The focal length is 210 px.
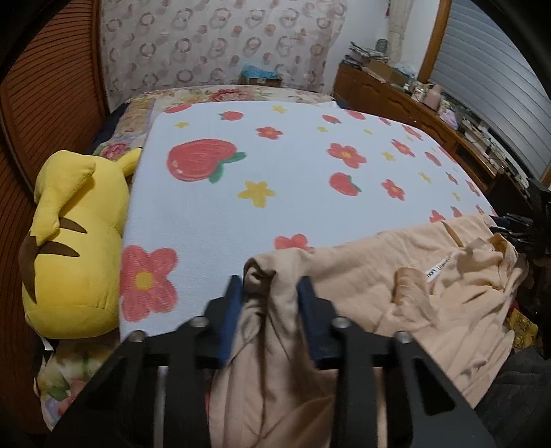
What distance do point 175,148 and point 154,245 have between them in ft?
0.40

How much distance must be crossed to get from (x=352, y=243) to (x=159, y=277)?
0.13 m

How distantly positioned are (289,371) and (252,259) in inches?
2.53

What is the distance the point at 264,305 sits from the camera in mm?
110

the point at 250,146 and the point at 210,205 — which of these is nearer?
the point at 210,205

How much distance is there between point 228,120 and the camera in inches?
9.66

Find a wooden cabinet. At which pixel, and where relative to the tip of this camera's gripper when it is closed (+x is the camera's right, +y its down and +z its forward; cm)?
(396,93), offset (98.3, -110.6, 103.2)

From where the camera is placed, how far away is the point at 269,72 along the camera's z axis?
152.8 centimetres

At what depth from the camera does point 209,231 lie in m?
0.14

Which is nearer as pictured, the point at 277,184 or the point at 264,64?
the point at 277,184

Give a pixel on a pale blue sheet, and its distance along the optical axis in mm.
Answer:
(293, 172), 189 mm

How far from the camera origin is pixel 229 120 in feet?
0.80

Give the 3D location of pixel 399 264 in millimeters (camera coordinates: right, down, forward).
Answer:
(103, 25, 145)

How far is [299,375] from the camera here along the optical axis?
9.1 cm

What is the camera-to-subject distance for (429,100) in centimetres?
106.8

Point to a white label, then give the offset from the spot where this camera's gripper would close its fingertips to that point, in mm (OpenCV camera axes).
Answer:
(439, 269), offset (157, -1, 17)

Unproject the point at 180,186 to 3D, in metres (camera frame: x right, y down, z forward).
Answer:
(-0.073, -0.038, 0.164)

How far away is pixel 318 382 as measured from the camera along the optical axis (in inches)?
3.45

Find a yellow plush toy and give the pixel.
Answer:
(72,241)

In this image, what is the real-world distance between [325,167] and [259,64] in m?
1.93

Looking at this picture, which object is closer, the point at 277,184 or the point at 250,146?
the point at 277,184

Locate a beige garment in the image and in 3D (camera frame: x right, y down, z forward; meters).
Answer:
[396,293], at (0.089, 0.042, 0.125)
